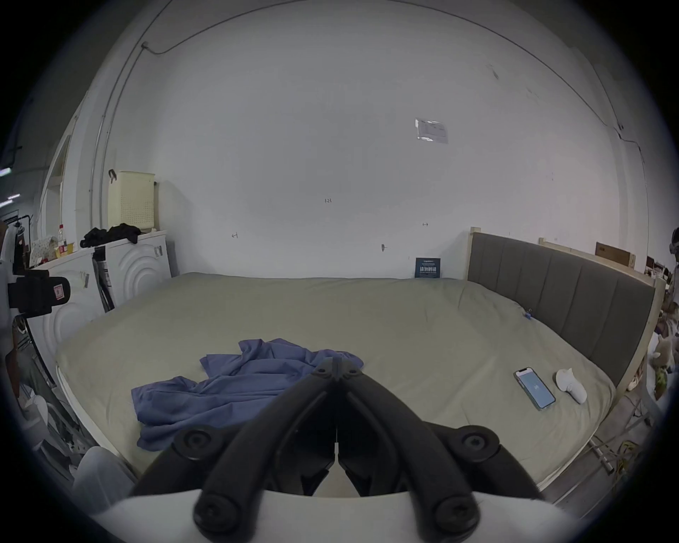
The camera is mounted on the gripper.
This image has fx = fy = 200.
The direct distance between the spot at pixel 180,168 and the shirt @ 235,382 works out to 163.2 centimeters.
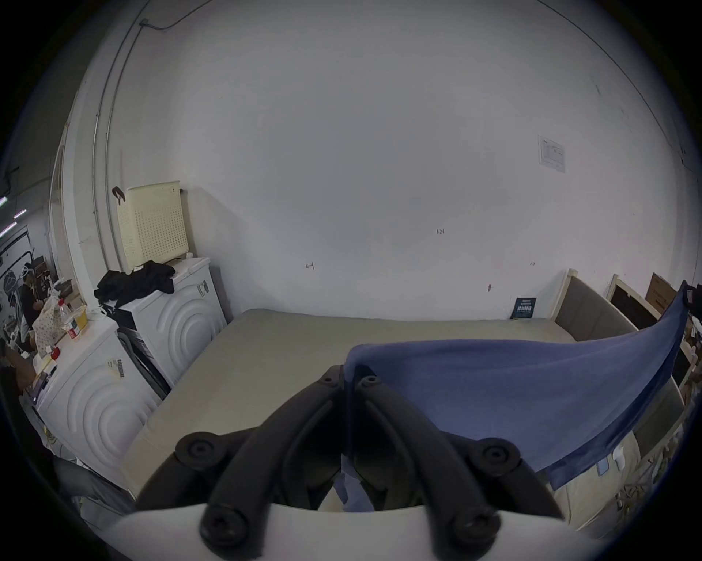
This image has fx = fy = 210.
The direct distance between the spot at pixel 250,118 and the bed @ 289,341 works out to 114.0 centimeters.
